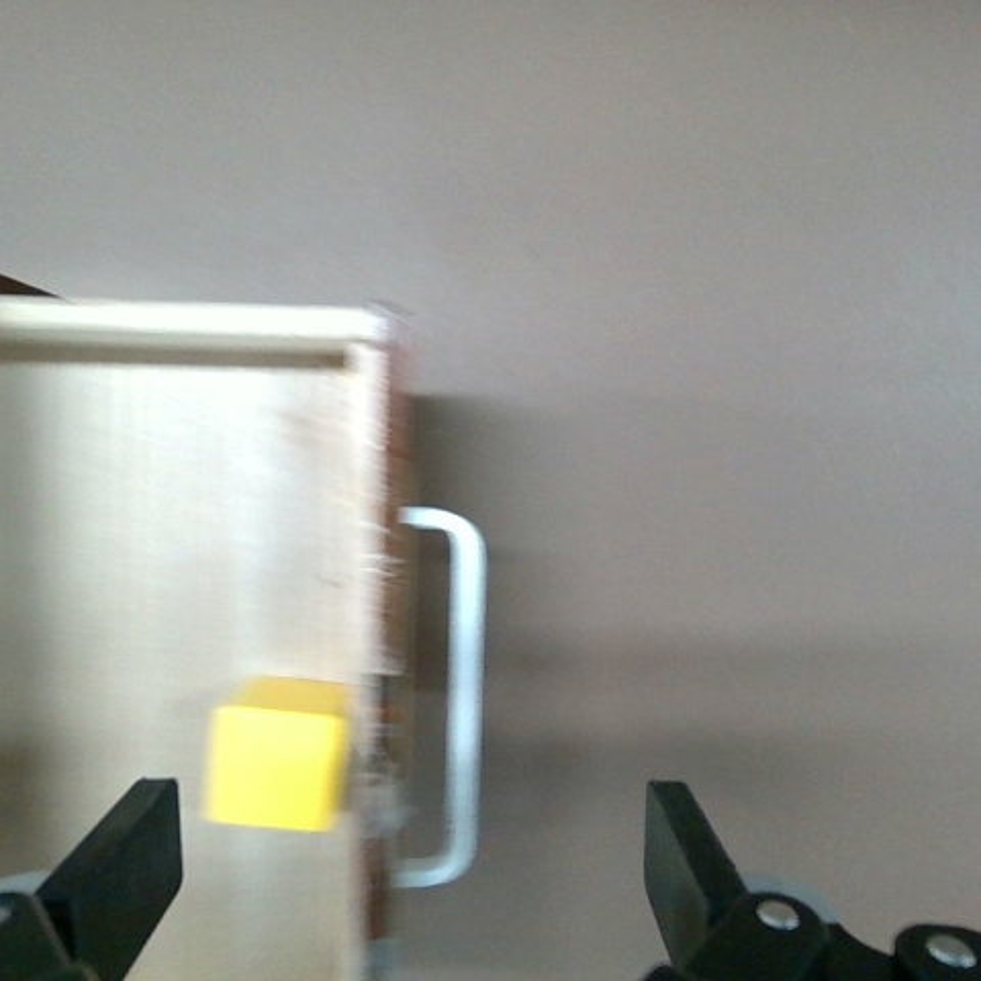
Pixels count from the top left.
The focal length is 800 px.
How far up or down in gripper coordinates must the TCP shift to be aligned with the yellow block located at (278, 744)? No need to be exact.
Down 5 centimetres
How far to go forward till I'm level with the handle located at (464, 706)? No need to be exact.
~31 centimetres
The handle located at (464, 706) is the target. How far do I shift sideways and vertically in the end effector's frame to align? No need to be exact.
Right 1 centimetre, down 9 centimetres
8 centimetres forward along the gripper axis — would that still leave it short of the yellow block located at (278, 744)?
Yes
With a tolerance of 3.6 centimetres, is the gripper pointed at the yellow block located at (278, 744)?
No
